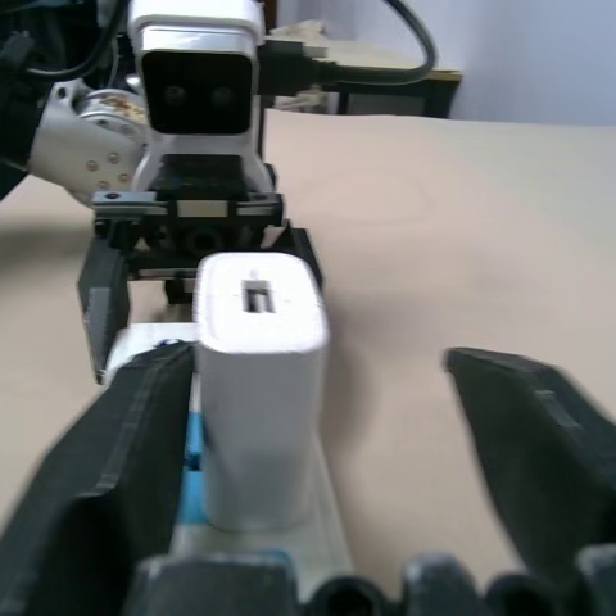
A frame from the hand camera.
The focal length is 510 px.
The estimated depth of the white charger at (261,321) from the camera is 10 centimetres.
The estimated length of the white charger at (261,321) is 6 centimetres.
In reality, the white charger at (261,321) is 2 centimetres wide.
